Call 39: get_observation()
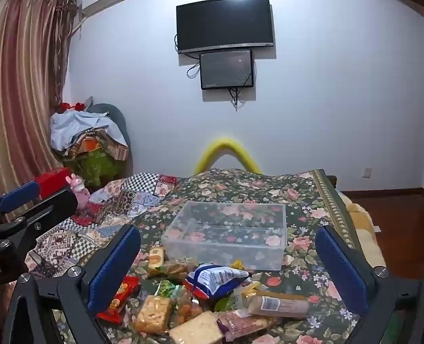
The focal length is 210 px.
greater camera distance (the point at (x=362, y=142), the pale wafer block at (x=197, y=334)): point at (x=362, y=142)
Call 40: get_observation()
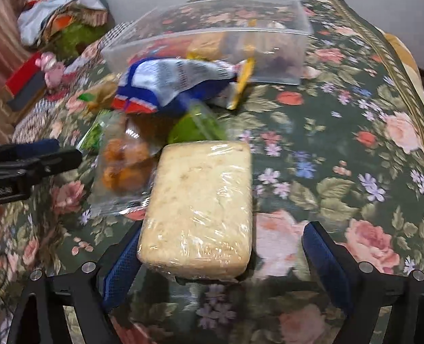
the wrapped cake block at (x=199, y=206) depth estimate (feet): 0.3
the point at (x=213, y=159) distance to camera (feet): 0.4
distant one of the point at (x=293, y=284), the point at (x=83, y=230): point at (x=83, y=230)
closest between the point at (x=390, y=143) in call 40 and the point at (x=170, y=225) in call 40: point at (x=170, y=225) in call 40
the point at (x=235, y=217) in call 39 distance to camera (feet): 1.8
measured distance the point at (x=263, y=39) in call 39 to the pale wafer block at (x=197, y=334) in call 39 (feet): 5.3
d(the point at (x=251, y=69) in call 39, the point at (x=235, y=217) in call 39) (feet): 3.9
